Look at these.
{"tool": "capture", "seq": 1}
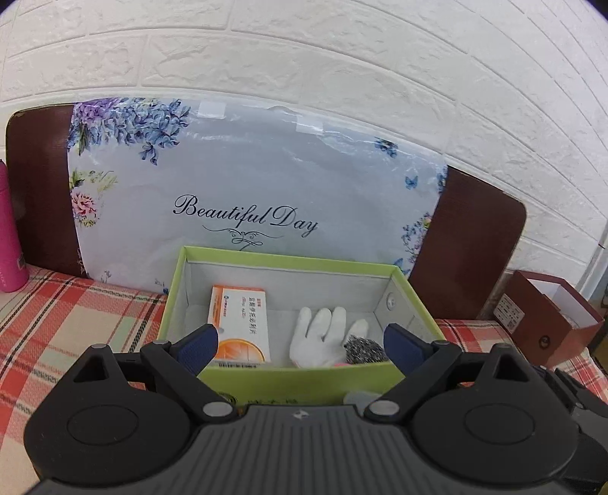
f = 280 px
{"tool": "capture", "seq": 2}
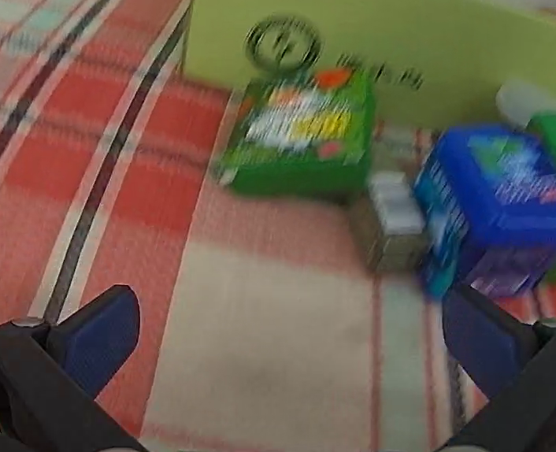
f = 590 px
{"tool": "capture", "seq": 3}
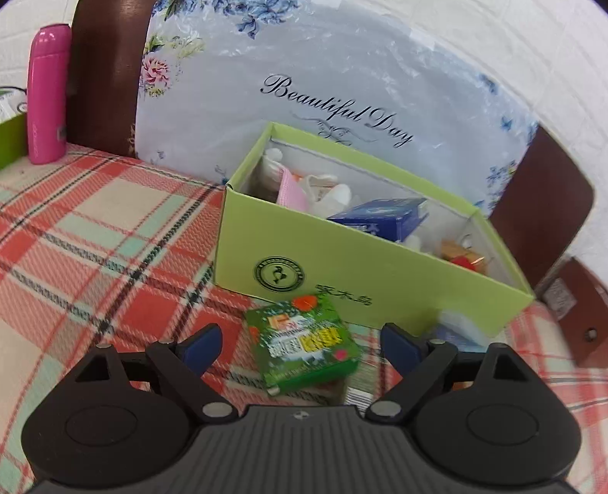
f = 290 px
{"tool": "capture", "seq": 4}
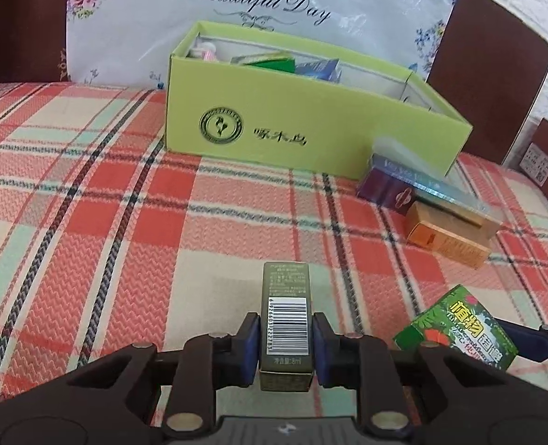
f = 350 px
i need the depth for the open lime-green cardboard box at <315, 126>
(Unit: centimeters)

approx. 28.3 cm

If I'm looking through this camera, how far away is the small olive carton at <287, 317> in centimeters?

approx. 13.9 cm

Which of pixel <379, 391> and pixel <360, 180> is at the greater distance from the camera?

pixel <360, 180>

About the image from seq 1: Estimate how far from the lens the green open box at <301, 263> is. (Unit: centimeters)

approx. 34.2 cm

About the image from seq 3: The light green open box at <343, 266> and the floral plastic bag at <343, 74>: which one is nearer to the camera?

the light green open box

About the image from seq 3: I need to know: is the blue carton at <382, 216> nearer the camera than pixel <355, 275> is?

no

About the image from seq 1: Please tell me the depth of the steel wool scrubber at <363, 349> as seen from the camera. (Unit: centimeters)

approx. 31.7 cm

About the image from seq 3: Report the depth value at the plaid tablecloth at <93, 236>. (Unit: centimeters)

approx. 20.3 cm

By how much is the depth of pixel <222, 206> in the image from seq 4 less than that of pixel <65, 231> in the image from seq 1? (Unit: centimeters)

4.5 cm

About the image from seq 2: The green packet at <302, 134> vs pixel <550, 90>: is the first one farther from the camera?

no

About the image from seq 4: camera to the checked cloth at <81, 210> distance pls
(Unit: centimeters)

approx. 22.1 cm

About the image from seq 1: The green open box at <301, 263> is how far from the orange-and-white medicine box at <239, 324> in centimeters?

approx. 10.4 cm

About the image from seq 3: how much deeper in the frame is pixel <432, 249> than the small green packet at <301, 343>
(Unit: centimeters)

approx. 19.0 cm

